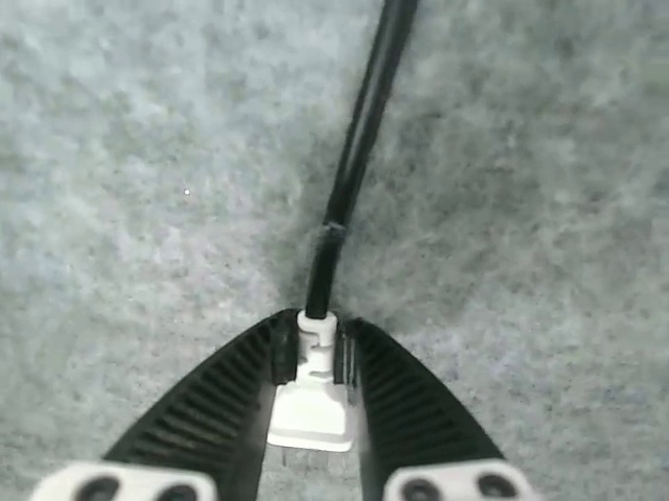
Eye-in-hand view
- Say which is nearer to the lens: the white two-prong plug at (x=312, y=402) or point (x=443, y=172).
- point (x=443, y=172)
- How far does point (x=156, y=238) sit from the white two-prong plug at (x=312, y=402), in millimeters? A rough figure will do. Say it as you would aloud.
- fifty-eight millimetres
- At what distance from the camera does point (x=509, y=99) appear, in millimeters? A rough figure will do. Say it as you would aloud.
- ninety-one millimetres
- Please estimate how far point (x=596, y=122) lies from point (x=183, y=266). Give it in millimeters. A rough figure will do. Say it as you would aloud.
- ninety-five millimetres
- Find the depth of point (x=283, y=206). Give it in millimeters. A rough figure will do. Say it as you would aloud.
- one hundred four millimetres
